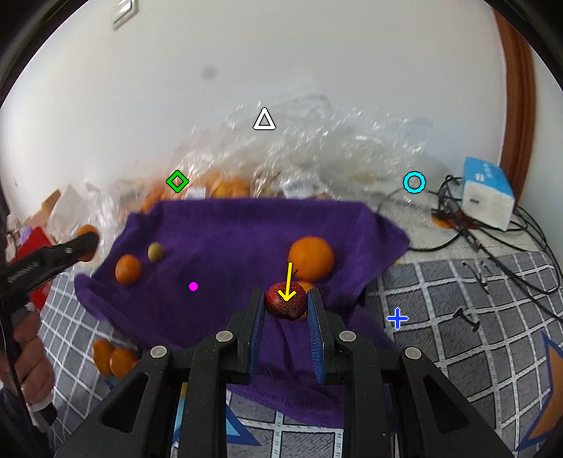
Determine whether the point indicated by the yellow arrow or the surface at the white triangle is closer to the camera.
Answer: point indicated by the yellow arrow
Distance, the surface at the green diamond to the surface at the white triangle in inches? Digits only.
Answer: 7.6
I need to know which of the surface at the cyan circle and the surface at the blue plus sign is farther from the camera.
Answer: surface at the cyan circle
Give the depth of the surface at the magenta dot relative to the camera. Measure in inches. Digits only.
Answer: 8.6
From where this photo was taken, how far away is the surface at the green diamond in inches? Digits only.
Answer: 14.2
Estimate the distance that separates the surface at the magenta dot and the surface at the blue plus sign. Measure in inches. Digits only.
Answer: 8.0
